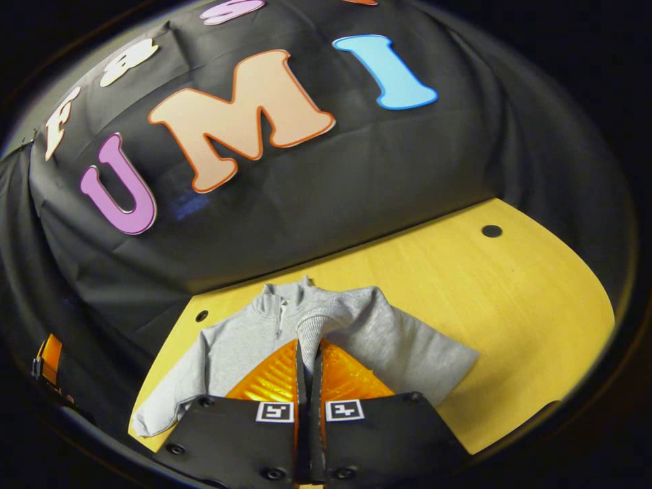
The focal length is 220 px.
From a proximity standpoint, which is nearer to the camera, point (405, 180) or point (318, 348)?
point (318, 348)

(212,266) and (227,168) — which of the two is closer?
(227,168)

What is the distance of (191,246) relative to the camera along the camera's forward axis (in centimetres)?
55.2

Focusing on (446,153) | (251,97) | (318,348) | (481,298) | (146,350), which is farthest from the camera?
(146,350)

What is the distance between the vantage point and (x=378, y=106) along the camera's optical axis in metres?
0.404

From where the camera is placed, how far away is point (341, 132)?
1.439ft

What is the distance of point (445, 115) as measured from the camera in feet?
1.319

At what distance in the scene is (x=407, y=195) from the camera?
1.700 feet

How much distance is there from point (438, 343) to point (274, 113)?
0.557 metres

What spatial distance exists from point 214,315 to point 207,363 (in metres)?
0.214

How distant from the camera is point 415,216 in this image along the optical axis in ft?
1.804

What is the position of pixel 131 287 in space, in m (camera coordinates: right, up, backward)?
(-0.687, -0.171, -0.531)

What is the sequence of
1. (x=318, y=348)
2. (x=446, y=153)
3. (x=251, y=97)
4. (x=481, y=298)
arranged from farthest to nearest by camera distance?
(x=446, y=153) → (x=251, y=97) → (x=481, y=298) → (x=318, y=348)

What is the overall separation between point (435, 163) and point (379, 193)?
0.179m

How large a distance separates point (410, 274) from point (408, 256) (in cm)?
6.8

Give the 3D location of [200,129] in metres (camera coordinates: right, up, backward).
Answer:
(-0.292, 0.317, -0.389)

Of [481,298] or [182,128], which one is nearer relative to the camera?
[481,298]

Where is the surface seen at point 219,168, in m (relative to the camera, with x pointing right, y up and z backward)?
(-0.252, 0.210, -0.452)

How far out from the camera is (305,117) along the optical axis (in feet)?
1.362

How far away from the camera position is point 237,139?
42.3 centimetres

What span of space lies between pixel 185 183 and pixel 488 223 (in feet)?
2.605

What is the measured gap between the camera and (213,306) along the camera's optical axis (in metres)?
0.608

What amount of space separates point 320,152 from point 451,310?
45.4cm
